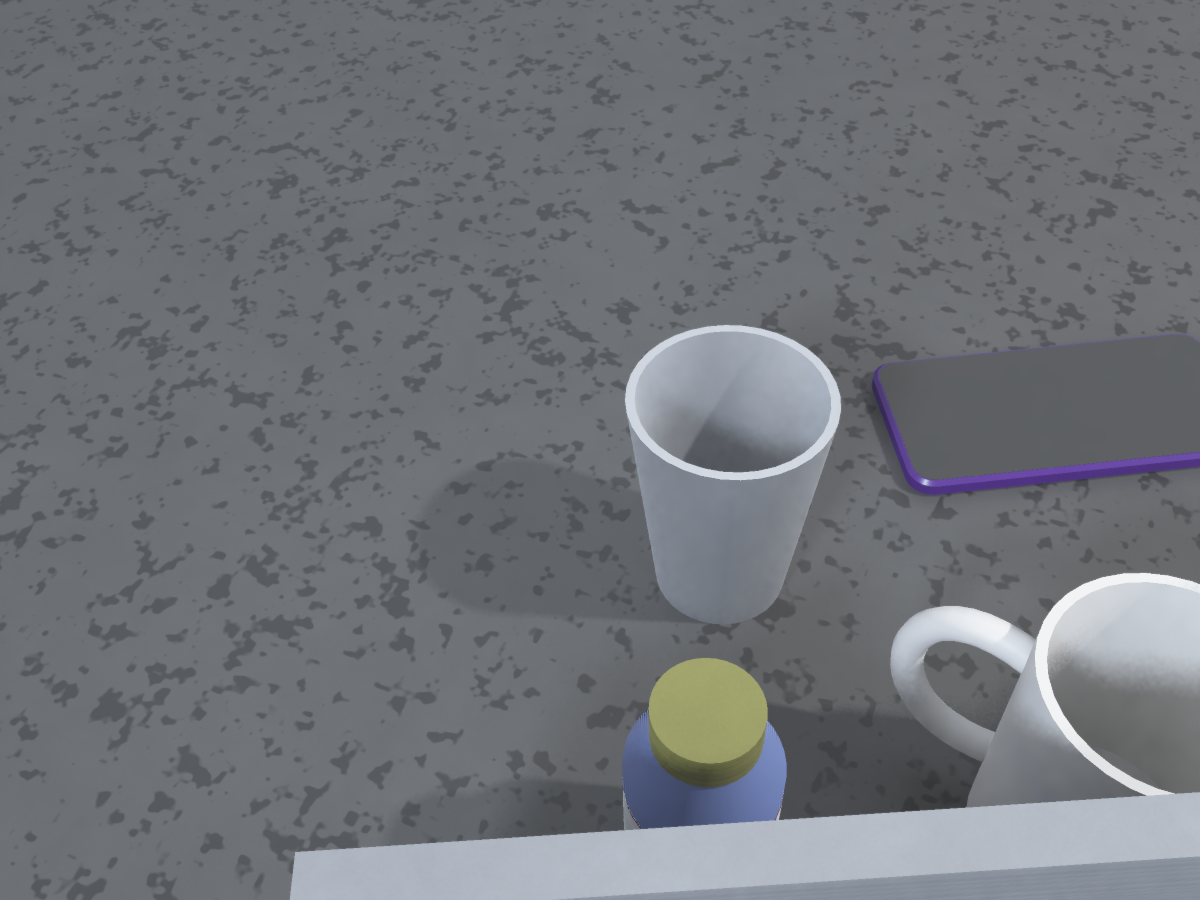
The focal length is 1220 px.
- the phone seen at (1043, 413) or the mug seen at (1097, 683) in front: the mug
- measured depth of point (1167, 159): 611 mm
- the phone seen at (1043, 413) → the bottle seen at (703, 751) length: 258 mm
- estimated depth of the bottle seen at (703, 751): 300 mm
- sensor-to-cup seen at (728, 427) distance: 431 mm
